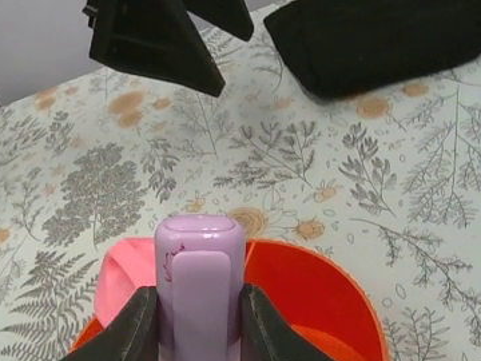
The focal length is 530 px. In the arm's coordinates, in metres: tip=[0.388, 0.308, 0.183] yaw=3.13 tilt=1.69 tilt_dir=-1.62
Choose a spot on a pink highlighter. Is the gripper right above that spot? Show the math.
Pink highlighter: at (198, 248)
Where the gripper would land: (201, 297)
Gap right in the picture ≈ 0.006 m
Gap up in the picture ≈ -0.002 m
Picture right, in the arm's axes = (cos(yaw), sin(yaw)) = (cos(3.13), sin(3.13)) = (-1.000, 0.012)
Picture up, in the arm's axes = (-sin(yaw), cos(yaw)) = (-0.012, -1.000)
Move = gap right × picture right + gap up × picture up = 0.006 × (-1.000, 0.012) + (-0.002) × (-0.012, -1.000) = (-0.006, 0.002) m
New position = tip + move = (0.388, 0.308) + (-0.006, 0.002) = (0.382, 0.310) m
Distance to move = √((-0.006)² + 0.002²) = 0.006 m
Lined up (within 0.02 m)? 0.006 < 0.02, so yes
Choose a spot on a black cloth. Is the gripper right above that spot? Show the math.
Black cloth: at (400, 23)
Where the gripper would land: (201, 297)
Gap right in the picture ≈ 0.146 m
Gap up in the picture ≈ 0.397 m
Picture right, in the arm's axes = (cos(yaw), sin(yaw)) = (cos(3.13), sin(3.13)) = (-1.000, 0.012)
Picture up, in the arm's axes = (-sin(yaw), cos(yaw)) = (-0.012, -1.000)
Move = gap right × picture right + gap up × picture up = 0.146 × (-1.000, 0.012) + 0.397 × (-0.012, -1.000) = (-0.151, -0.395) m
New position = tip + move = (0.388, 0.308) + (-0.151, -0.395) = (0.237, -0.087) m
Distance to move = √((-0.151)² + (-0.395)²) = 0.423 m
Lined up (within 0.02 m)? 0.423 ≥ 0.02, so no
